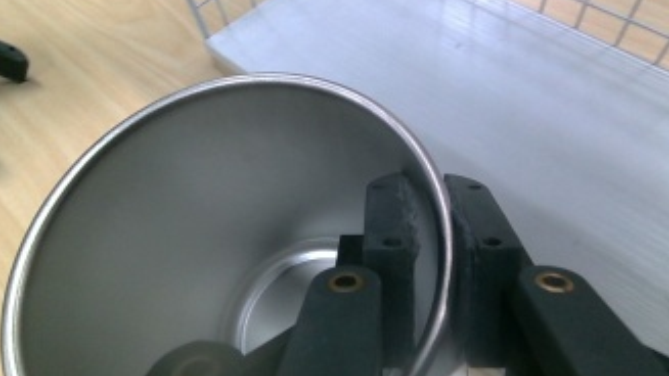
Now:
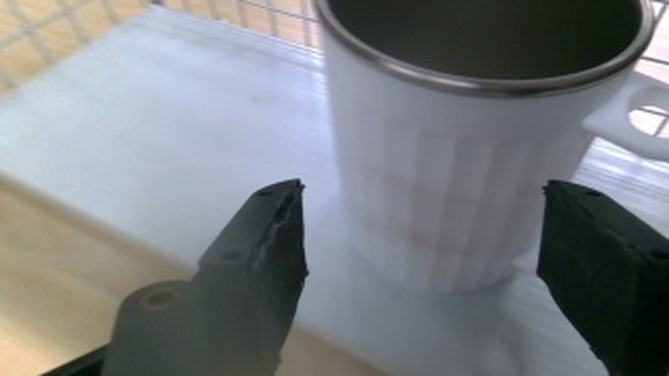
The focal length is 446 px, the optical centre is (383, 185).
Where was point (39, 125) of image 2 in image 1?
[279, 42]
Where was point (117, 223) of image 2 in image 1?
hidden
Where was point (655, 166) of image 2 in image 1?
out of view
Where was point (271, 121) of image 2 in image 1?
[470, 67]
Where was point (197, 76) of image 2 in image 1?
[405, 15]
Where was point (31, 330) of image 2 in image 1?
hidden
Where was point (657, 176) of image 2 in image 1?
out of view
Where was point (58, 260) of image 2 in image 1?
hidden
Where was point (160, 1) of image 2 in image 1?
out of view
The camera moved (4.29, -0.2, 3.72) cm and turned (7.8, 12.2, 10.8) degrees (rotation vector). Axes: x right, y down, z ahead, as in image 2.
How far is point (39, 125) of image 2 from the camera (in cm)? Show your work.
Match in image 1: (279, 42)
Lens distortion: small
With the camera's turn undone = (279, 42) rotated by (-7.8, -12.2, -10.8) degrees = (156, 130)
Disparity in x = 156 − 39 = 117 px
Pixels from centre = 156 − 383 = -227 px
Depth = (focal length × move right − pixels from centre × move ahead) / disparity = (446 × 4.29 − (-227) × 3.72) / 117 = (1913.34 − (-844.44)) / 117 = 2757.78 / 117 = 23.6 cm
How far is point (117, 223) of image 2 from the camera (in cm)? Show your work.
Match in image 1: hidden, so can't triangulate
Depth ≈ 19.1 cm
